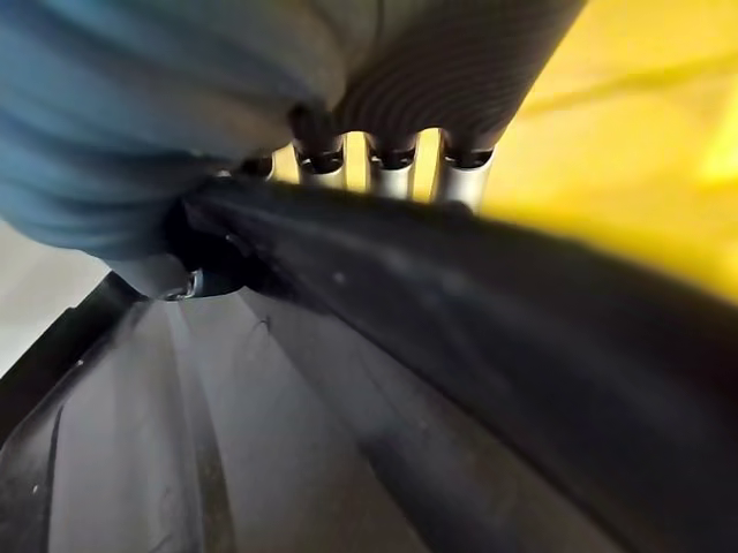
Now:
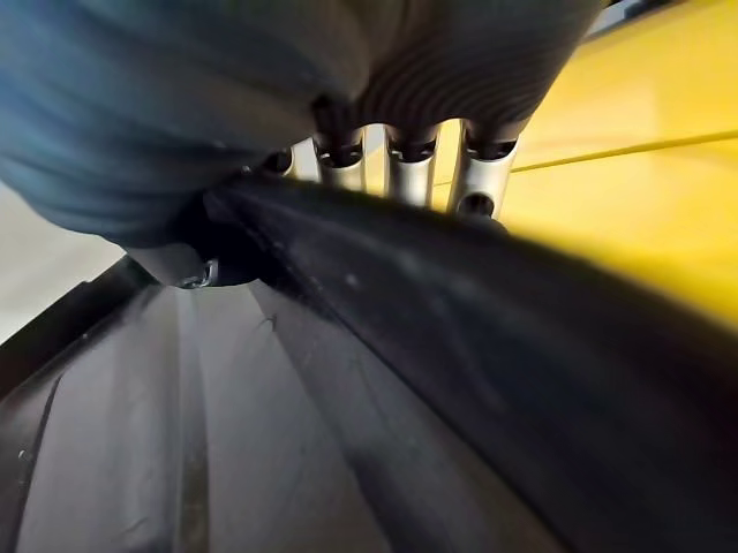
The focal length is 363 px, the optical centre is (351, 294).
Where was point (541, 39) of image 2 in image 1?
on the gripper
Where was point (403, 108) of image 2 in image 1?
on the gripper
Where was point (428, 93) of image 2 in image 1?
on the gripper
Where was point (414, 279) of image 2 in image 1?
on the gripper
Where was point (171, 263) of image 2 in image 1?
on the gripper
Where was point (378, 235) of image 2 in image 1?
on the gripper
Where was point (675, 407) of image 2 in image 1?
on the gripper
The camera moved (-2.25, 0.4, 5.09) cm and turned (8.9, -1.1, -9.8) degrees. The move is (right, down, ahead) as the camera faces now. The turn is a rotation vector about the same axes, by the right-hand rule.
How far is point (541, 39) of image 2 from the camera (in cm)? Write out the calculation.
Match in image 1: it moves with the camera, so can't triangulate
Depth ≈ 6.0 cm
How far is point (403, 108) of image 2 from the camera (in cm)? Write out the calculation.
Match in image 1: it moves with the camera, so can't triangulate
Depth ≈ 7.4 cm
